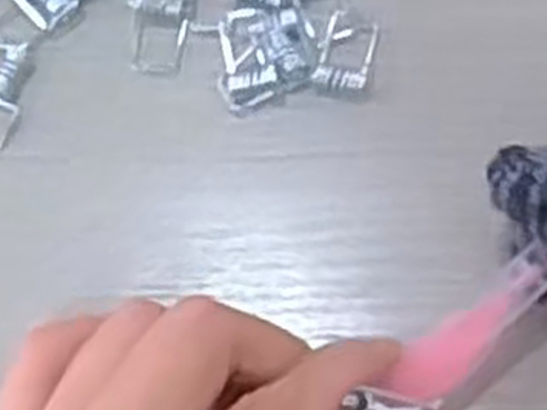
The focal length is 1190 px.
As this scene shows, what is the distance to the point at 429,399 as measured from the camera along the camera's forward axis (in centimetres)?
27.6

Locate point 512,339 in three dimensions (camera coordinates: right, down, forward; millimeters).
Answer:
(57, 32, 284)

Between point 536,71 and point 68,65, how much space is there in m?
0.13

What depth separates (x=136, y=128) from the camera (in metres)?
0.32

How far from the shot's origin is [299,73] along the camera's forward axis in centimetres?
31.7

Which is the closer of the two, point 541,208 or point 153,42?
point 541,208

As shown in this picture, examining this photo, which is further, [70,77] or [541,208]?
[70,77]

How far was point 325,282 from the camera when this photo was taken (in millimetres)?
301

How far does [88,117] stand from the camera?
1.063ft

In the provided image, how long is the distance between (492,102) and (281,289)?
0.08 m

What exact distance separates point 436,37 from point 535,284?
0.08m

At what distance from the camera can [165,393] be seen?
0.823 feet

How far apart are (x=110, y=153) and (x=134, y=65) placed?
2.6cm

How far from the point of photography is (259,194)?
0.31 meters

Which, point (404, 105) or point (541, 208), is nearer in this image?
point (541, 208)

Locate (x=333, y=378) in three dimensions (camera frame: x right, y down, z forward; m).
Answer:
(0.013, 0.038, 0.263)

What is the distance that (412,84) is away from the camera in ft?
1.04

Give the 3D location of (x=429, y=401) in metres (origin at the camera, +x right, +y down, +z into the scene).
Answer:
(0.036, 0.045, 0.276)

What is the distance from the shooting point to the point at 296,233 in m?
0.31

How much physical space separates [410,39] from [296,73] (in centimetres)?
3.3

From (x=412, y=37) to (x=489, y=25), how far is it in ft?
0.07
